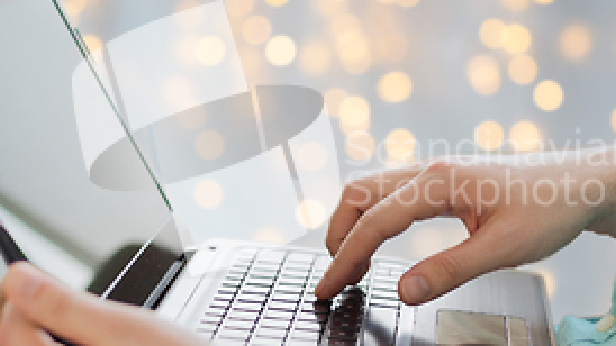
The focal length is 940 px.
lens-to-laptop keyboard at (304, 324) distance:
19.5 inches
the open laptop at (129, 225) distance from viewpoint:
20.8 inches
